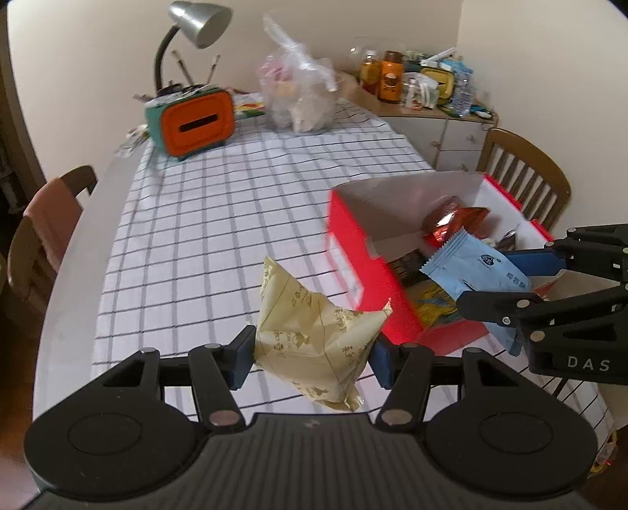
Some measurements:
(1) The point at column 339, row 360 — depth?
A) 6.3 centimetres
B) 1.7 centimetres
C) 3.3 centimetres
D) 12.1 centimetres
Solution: D
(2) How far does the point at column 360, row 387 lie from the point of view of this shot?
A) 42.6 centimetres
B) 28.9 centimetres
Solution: B
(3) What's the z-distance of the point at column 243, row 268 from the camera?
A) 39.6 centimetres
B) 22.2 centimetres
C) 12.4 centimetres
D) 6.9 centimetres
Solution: A
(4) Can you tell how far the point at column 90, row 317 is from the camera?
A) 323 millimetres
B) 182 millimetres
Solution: A
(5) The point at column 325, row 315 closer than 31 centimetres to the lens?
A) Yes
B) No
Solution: A
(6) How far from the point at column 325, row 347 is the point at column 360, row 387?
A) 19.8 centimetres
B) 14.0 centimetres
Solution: A
